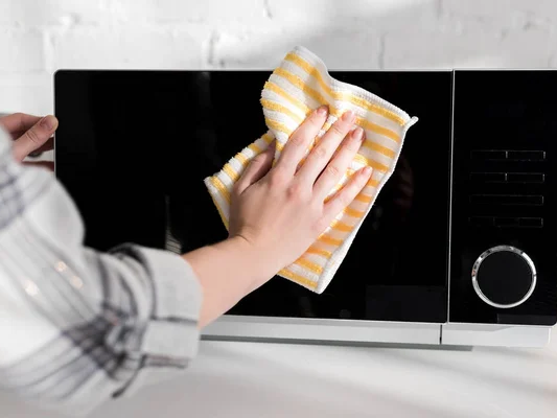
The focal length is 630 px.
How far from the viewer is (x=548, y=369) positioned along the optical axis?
656mm

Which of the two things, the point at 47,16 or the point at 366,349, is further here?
the point at 47,16

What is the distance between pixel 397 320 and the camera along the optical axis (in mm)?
684

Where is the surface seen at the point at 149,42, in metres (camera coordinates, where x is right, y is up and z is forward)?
(-0.20, 0.26, 0.98)

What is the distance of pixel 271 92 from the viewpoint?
0.62 metres

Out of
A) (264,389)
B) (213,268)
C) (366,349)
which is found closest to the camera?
(213,268)

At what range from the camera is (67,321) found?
35cm

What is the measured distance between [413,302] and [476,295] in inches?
2.6

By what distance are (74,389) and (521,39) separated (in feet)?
2.67

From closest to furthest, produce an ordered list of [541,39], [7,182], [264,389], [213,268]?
[7,182]
[213,268]
[264,389]
[541,39]

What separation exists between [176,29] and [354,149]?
0.47 metres

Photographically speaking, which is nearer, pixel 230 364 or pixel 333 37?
pixel 230 364

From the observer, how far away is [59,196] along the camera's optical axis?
1.16ft

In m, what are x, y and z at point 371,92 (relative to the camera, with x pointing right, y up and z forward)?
(0.10, 0.12, 0.65)

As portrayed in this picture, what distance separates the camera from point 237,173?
64 cm

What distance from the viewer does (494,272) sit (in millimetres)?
662

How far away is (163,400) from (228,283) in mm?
166

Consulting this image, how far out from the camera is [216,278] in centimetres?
48

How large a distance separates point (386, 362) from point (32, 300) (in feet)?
1.43

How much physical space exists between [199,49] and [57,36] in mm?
226

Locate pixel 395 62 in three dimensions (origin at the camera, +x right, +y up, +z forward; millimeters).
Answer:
(176, 221, 941)

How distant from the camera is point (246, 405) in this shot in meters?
0.57

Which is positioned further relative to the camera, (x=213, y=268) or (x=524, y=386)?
(x=524, y=386)
